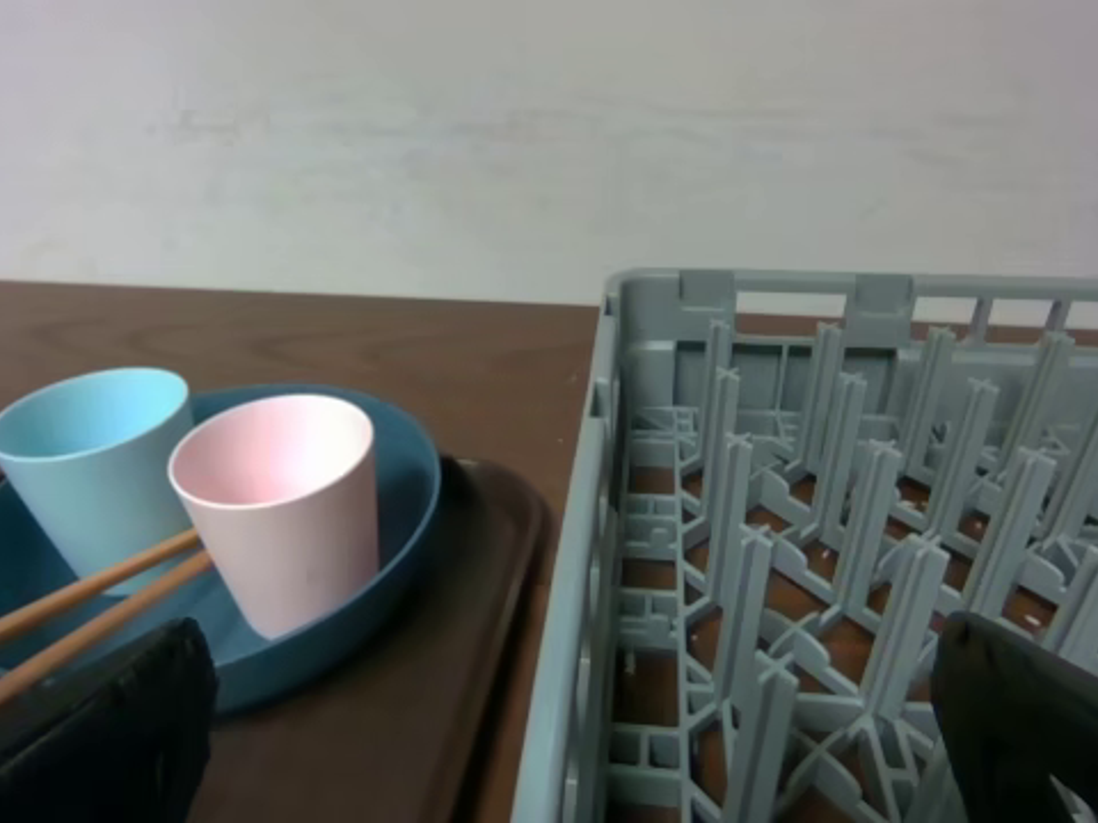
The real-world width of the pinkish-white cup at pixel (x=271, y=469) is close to 7 cm.
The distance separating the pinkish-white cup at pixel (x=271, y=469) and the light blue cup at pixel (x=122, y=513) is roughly 6 cm.
